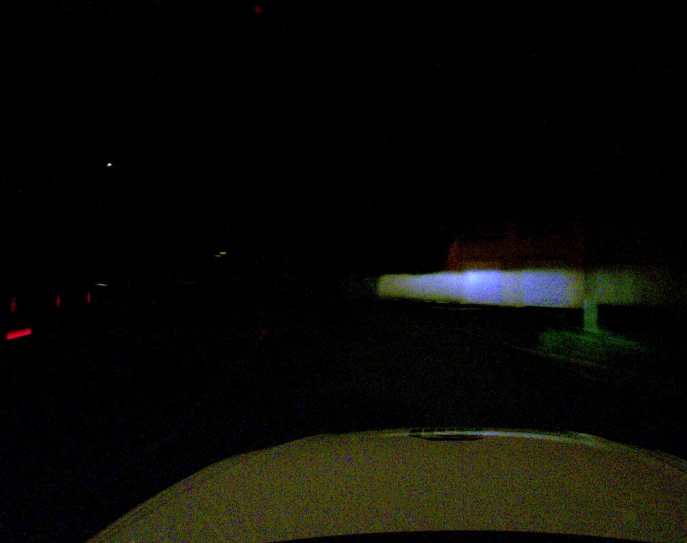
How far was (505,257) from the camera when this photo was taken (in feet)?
60.8

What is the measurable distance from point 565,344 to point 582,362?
3.06ft

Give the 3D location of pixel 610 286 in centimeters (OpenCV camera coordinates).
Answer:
(946, 56, 1479)

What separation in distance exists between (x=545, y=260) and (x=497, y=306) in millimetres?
3145

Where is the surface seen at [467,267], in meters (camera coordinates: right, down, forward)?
(5.73, -0.15, 20.62)

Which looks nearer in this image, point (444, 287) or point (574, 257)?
point (574, 257)

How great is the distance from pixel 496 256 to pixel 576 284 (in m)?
3.94

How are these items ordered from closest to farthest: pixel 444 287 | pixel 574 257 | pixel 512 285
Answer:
pixel 574 257 → pixel 512 285 → pixel 444 287

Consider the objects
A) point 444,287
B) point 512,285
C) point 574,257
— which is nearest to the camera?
point 574,257

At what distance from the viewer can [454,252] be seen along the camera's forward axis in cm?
2106

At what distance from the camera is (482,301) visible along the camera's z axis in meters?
20.1

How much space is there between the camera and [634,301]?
45.7 feet

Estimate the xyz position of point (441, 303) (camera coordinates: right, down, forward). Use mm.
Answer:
(4681, 1566, 21506)

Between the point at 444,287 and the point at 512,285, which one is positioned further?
the point at 444,287

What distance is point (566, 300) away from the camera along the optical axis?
16.6 meters

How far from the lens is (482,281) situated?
20.1m

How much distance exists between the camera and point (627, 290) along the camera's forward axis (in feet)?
47.0

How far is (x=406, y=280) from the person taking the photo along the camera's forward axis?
23869 mm

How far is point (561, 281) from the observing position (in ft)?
55.0

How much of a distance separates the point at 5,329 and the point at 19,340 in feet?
0.46

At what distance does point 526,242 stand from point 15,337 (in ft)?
54.4

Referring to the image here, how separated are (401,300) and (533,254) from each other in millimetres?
8405
